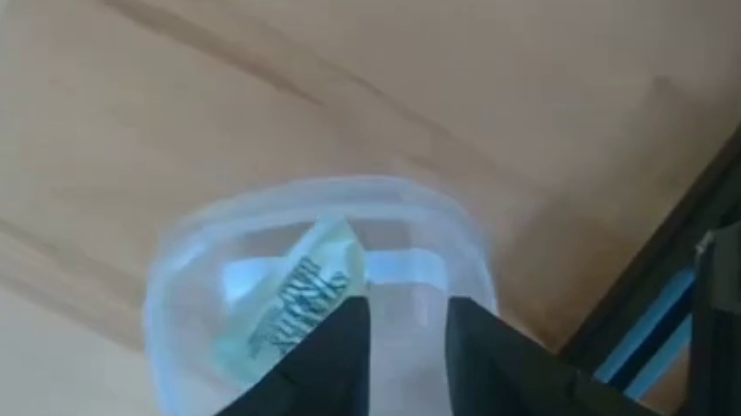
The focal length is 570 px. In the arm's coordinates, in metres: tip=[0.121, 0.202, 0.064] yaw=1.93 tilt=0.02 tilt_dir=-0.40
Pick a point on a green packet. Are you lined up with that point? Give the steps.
Green packet: pixel (273, 312)
Spot straight below the gripper: (393, 186)
Error right in the image ~ -0.034 m
Error up in the image ~ -0.018 m
Image right, in the arm's axes = (cos(yaw), sin(yaw)) = (cos(1.93), sin(1.93)) = (-0.352, 0.936)
Image up, in the arm's axes = (-sin(yaw), cos(yaw)) = (-0.936, -0.352)
Move = error right * image right + error up * image up = -0.034 * (-0.352, 0.936) + (-0.018) * (-0.936, -0.352) = (0.029, -0.025) m
Target = tip + move = (0.121, 0.202) + (0.029, -0.025) = (0.150, 0.177) m
Distance to move = sqrt(0.029**2 + (-0.025)**2) = 0.038 m
Lined up (within 0.02 m)? 0.038 >= 0.02, so no
